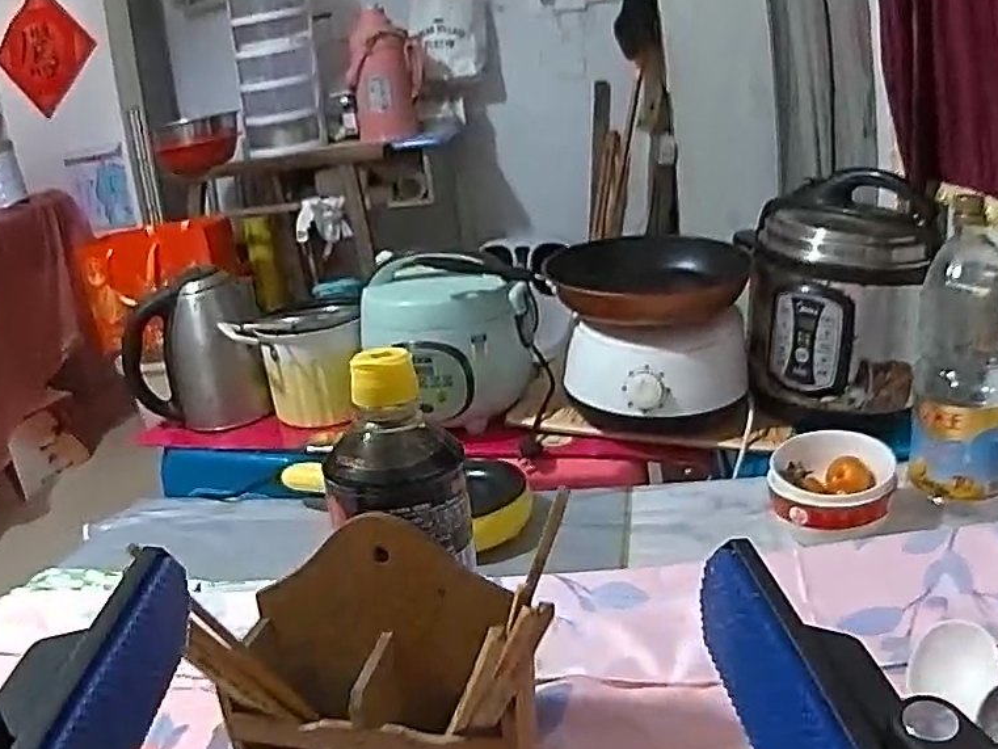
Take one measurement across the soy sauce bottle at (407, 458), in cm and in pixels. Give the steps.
Physical size ~ 7.1 cm
Opposite edges: (324, 464), (464, 454)
Size in the image = sqrt((464 - 324)**2 + (464 - 454)**2) = 140 px
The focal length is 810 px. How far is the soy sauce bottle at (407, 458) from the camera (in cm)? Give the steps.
Distance = focal length * physical size / size in the image = 810 * 7.1 / 140 = 41.1 cm
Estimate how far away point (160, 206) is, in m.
2.480
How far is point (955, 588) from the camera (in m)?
0.513
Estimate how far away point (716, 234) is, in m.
2.244
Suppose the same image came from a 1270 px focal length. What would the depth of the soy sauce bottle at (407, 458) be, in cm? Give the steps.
Distance = focal length * physical size / size in the image = 1270 * 7.1 / 140 = 64.4 cm
